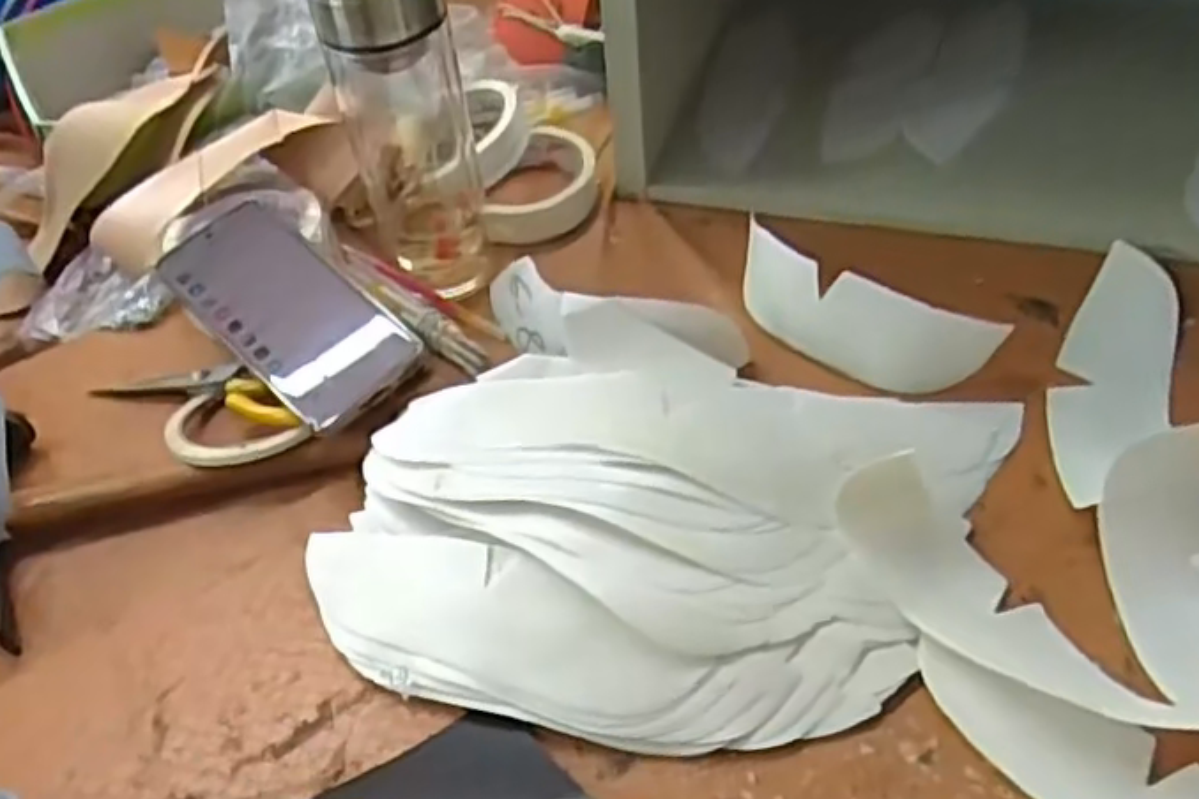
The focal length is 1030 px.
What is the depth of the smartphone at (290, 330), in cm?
57.3
